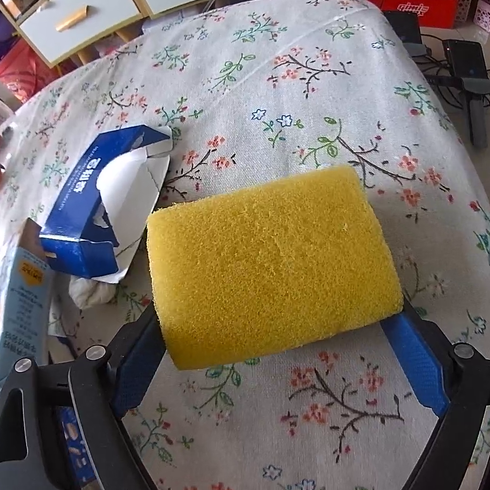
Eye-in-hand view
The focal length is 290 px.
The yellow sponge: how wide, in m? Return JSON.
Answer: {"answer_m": 0.058}
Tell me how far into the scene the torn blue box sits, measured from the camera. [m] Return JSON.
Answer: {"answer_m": 0.134}
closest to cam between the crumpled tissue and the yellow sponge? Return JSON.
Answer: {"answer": "yellow sponge"}
